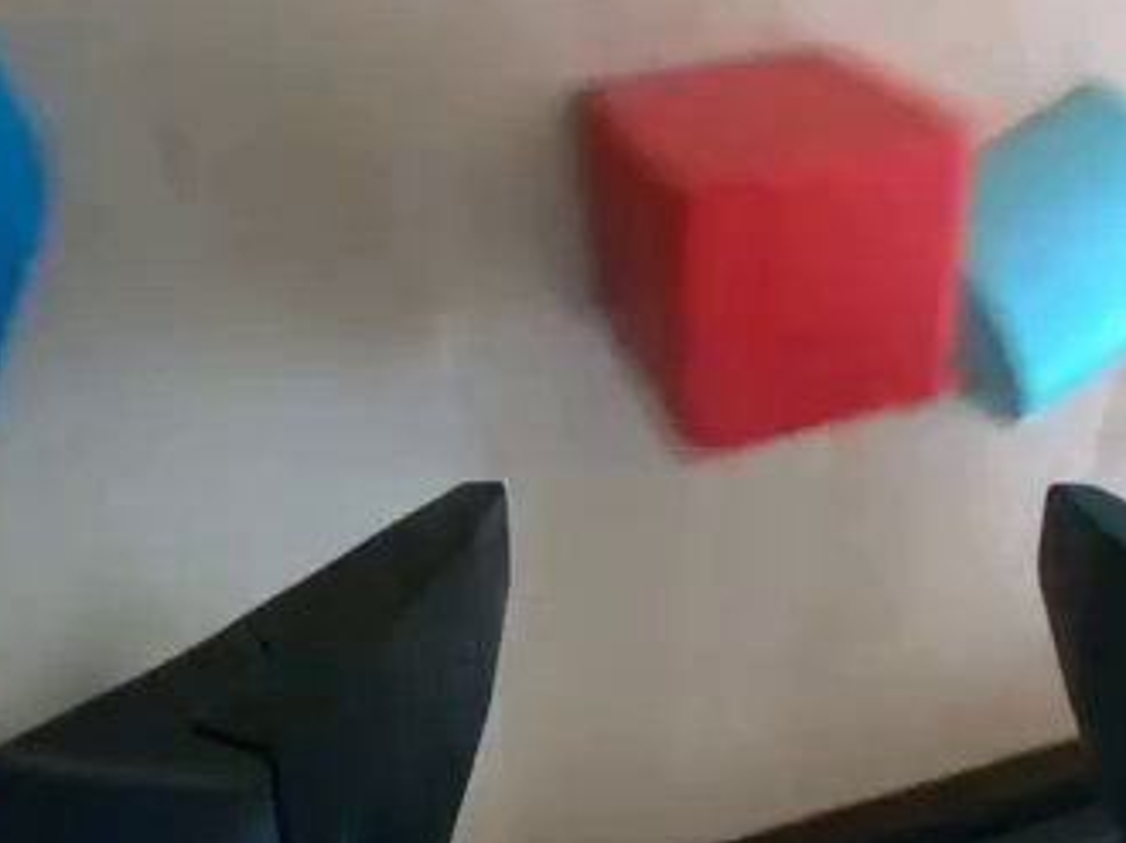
Input: Relative to the red block @ <776, 168>, is steering to the left a move toward or away from it?
Output: away from
Input: If the red block @ <776, 168> and the blue block @ <1100, 254> swapped places, on which side of the red block @ <776, 168> would the blue block @ <1100, 254> then be in the image, left or right?
Output: left
Input: Which border of the image, left or right, is nearer to the blue block @ <1100, 254>?
Output: right
